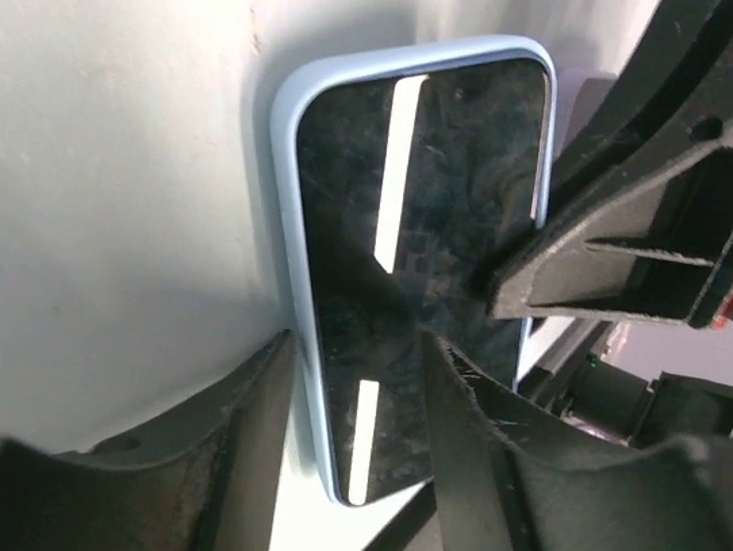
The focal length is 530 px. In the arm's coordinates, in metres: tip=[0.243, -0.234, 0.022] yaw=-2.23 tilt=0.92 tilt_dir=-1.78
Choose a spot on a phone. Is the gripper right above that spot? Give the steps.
Phone: at (413, 159)
Where the gripper would land: (352, 341)
Gap right in the image ≈ 0.012 m
Gap up in the image ≈ 0.051 m
Image right, in the arm's axes = (cos(yaw), sin(yaw)) = (cos(-2.23), sin(-2.23)) = (-0.612, -0.790)
Image up, in the arm's axes = (-sin(yaw), cos(yaw)) = (0.790, -0.612)
Move = gap right × image right + gap up × image up = 0.012 × (-0.612, -0.790) + 0.051 × (0.790, -0.612) = (0.033, -0.041) m
New position = tip + move = (0.243, -0.234) + (0.033, -0.041) = (0.276, -0.275) m
Length of the move = √(0.033² + (-0.041)²) = 0.053 m
Lined up (within 0.02 m)? 0.053 ≥ 0.02, so no
